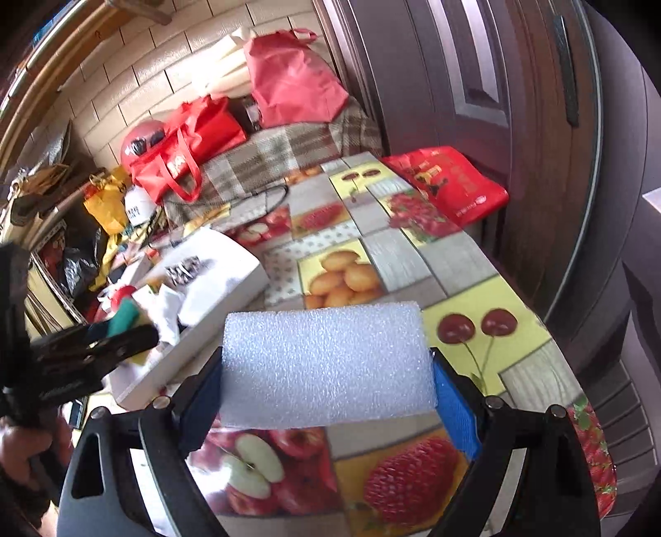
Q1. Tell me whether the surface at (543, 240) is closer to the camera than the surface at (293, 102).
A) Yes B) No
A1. A) Yes

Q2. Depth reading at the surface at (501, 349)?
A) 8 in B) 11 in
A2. A) 8 in

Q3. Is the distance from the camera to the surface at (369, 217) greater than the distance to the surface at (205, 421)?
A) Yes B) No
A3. A) Yes

